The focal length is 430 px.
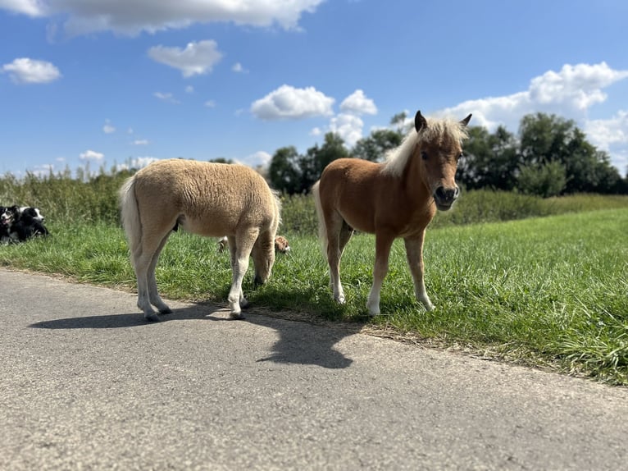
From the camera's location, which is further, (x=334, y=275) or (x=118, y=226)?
(x=118, y=226)

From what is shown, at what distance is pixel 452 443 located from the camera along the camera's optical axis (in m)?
2.23

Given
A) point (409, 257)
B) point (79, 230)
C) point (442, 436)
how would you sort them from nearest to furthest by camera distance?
1. point (442, 436)
2. point (409, 257)
3. point (79, 230)

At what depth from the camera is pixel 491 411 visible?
258cm

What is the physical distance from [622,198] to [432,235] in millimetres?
39296

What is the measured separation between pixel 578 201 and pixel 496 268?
34.1 metres

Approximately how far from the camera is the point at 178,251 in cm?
762

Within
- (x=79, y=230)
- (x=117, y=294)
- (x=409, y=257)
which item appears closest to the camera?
(x=409, y=257)

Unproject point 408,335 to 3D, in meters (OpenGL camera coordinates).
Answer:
(0.90, -0.95, -4.06)

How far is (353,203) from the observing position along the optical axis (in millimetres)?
5027

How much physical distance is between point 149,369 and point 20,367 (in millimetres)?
1056

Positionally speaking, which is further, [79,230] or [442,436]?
[79,230]

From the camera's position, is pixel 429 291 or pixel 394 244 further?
pixel 394 244

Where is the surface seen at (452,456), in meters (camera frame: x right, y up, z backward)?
(0.69, -1.10, -2.12)

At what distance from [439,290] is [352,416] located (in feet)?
9.73

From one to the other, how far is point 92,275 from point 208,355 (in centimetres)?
429

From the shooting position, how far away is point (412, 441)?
7.39ft

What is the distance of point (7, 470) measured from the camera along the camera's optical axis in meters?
2.05

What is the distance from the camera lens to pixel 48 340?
406 cm

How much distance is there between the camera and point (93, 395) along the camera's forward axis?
113 inches

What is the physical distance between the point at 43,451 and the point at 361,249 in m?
6.58

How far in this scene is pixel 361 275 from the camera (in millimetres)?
5953

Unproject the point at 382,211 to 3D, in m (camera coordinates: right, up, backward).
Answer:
(0.73, 0.26, -4.54)
